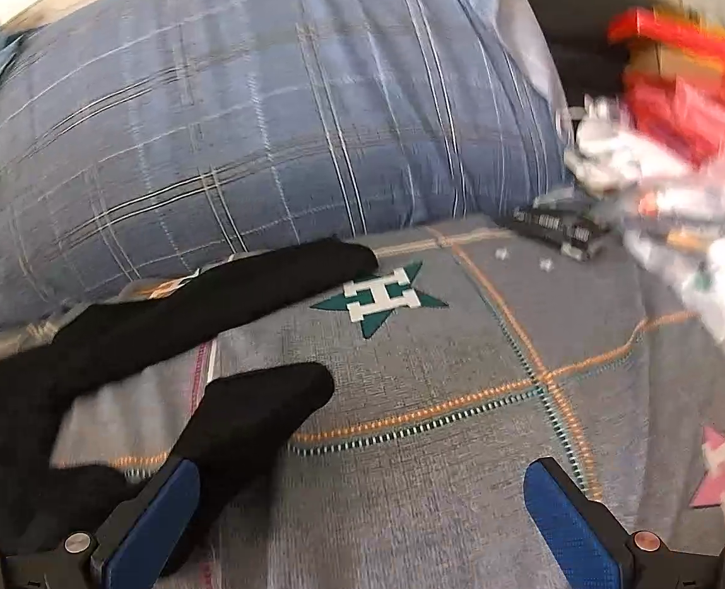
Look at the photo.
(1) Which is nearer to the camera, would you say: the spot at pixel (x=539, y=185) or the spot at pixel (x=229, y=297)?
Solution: The spot at pixel (x=229, y=297).
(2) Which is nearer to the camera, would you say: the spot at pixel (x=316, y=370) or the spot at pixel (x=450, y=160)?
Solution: The spot at pixel (x=316, y=370).
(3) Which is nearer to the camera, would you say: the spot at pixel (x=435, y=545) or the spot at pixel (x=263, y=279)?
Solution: The spot at pixel (x=435, y=545).
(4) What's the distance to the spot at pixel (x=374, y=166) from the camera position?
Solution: 0.456m.
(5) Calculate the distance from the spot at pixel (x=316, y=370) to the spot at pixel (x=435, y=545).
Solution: 0.106m.
